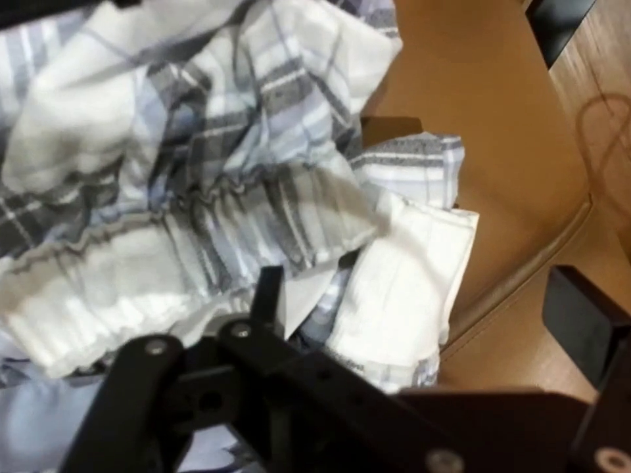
<question>How far into the scene is the point at x=396, y=72, counting from the camera?
A. 9.6 inches
B. 2.7 inches
C. 5.1 inches
D. 18.1 inches</question>
<answer>A</answer>
<question>Is the distance from the camera to the point at x=550, y=172 greater than the distance to the point at x=342, y=221?
A. Yes
B. No</question>
<answer>A</answer>
<question>Distance of the point at x=379, y=92 from the lens?
A. 9.4 inches
B. 17.0 inches
C. 5.2 inches</question>
<answer>A</answer>
<question>How far back from the lens is the point at x=221, y=43?
A. 6.0 inches
B. 3.3 inches</question>
<answer>A</answer>
<question>Roughly how far is the point at x=396, y=72 from the point at x=509, y=383 in the actual scene?
A. 5.4 inches
B. 9.4 inches
C. 16.2 inches</question>
<answer>B</answer>
